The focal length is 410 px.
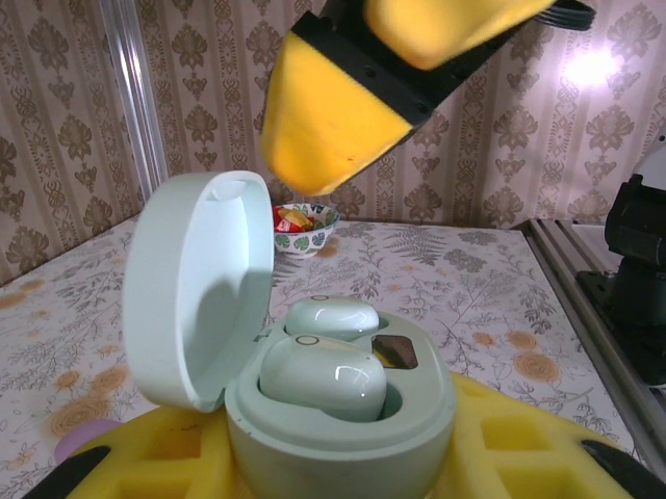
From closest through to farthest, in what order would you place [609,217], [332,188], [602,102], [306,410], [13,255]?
[306,410]
[332,188]
[609,217]
[13,255]
[602,102]

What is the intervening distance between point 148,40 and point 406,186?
535 mm

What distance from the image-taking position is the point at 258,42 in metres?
0.688

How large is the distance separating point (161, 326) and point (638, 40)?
0.770 m

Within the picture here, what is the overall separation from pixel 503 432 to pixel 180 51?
81.9 centimetres

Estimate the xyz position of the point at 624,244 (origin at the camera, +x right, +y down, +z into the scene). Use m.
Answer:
(0.277, -0.005, 0.385)

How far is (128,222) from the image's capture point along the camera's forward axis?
2.434ft

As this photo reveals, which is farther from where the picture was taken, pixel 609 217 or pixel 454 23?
pixel 609 217

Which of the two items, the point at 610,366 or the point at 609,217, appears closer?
the point at 610,366

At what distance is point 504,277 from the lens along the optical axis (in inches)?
20.84

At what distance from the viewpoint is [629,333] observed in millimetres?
402

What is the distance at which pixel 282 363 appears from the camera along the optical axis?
0.064 meters

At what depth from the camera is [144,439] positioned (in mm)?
63

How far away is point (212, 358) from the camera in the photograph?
7.8 cm

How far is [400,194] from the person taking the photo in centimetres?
74.7

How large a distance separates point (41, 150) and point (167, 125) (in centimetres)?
23.9

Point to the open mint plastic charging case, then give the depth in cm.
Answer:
(342, 442), 5.3 cm

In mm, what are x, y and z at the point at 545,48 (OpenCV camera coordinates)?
(317, -306, 607)
